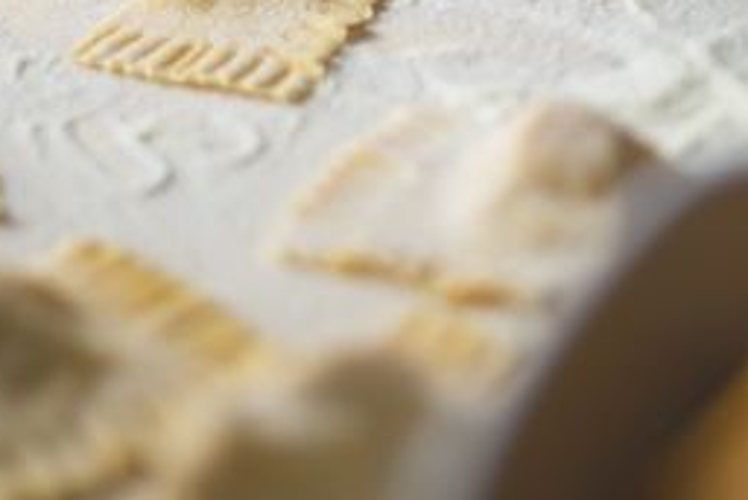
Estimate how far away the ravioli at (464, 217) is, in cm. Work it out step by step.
Edge pixels: (296, 197), (659, 162)
Actual size ≈ 6.7 cm
Size in pixels = √((659 - 296)² + (197 - 162)²) = 365 px
Focal length ≈ 2370 px
Depth = focal length · actual size / size in pixels = 2370 · 6.7 / 365 = 43.5 cm
